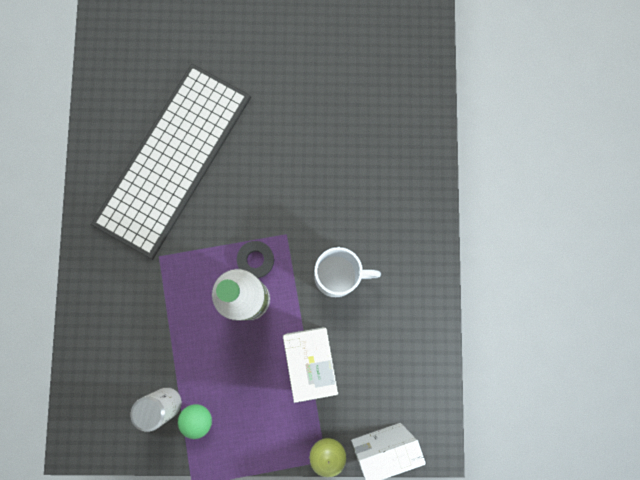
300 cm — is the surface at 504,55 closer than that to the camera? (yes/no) Yes.
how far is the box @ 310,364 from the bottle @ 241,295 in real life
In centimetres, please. 17.3 cm.
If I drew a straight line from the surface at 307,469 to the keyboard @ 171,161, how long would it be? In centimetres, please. 60.7 cm.
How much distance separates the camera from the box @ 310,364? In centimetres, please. 91.5 cm.
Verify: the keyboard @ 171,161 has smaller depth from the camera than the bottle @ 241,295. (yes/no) No.
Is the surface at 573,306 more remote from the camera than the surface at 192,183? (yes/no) Yes.
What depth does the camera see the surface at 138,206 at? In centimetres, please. 108.7 cm.
